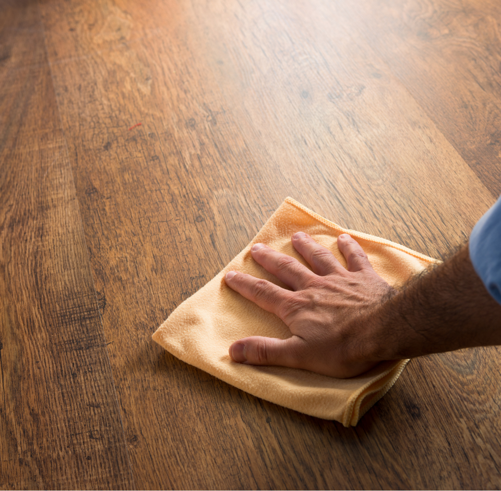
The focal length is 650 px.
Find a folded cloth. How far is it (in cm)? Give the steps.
Position in the image: (245, 319)
Endpoints: (167, 350), (434, 260)
Size in the image = sqrt((434 - 167)^2 + (350 - 260)^2) = 282 px
Physical size ≈ 30.0 cm
Distance = focal length * physical size / size in the image = 650 * 30.0 / 282 = 69.1 cm
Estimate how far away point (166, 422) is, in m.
0.645
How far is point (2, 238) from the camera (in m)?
0.808
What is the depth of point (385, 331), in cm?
60.5
